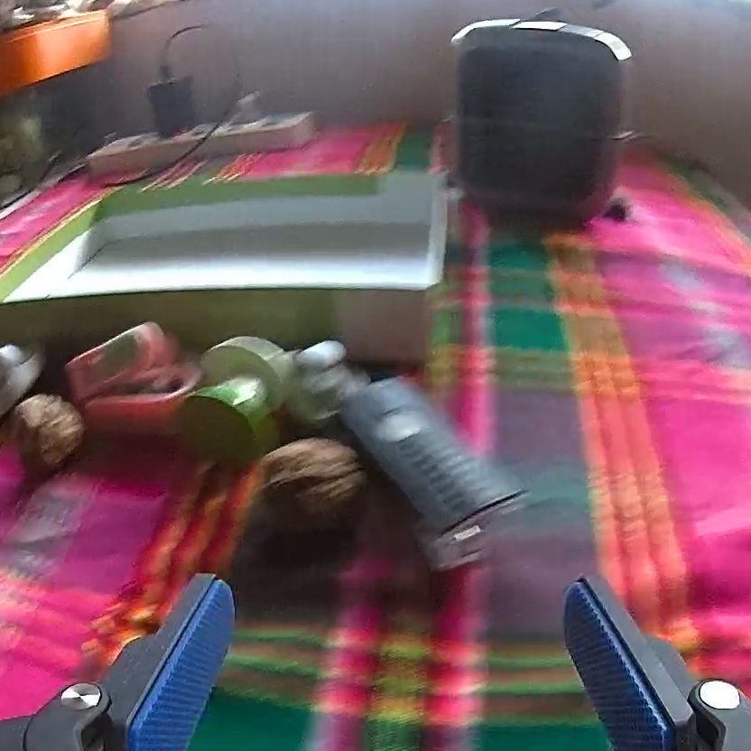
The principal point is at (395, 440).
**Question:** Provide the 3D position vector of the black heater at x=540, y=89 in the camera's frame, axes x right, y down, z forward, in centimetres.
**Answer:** 9.0, -21.3, 28.1

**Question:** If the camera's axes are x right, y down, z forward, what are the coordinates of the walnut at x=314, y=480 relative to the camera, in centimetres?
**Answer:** -2.2, 1.1, 15.5

